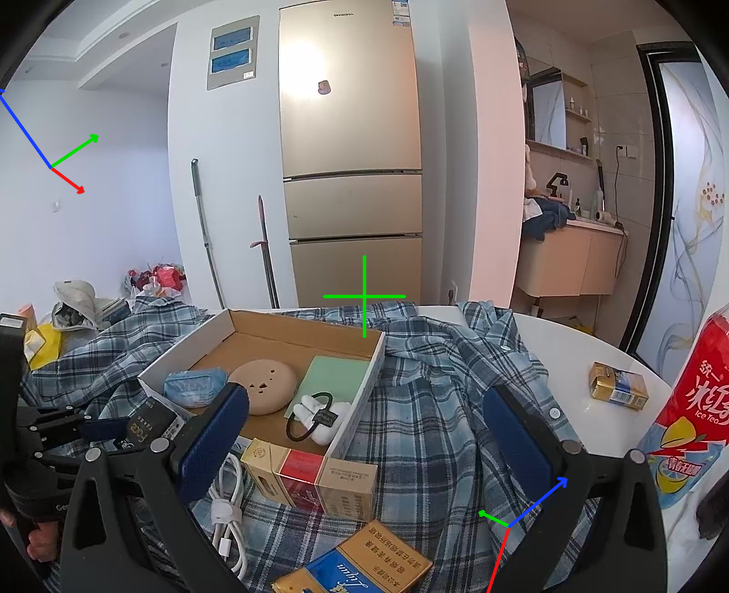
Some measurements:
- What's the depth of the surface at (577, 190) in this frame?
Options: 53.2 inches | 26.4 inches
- 53.2 inches
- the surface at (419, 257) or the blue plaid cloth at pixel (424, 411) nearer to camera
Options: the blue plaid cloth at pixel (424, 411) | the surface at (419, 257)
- the blue plaid cloth at pixel (424, 411)
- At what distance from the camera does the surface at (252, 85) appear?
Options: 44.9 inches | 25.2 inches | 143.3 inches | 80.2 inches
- 44.9 inches
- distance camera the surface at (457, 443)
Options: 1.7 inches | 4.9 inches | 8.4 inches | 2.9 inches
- 8.4 inches
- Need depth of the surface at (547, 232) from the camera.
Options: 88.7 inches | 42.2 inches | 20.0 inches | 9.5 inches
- 42.2 inches
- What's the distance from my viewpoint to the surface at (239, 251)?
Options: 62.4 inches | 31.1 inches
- 62.4 inches
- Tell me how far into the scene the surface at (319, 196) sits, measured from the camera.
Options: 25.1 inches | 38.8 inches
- 38.8 inches
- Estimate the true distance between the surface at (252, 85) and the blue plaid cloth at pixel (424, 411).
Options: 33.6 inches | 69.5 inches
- 69.5 inches
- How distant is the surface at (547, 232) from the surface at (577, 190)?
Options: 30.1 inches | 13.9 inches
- 30.1 inches
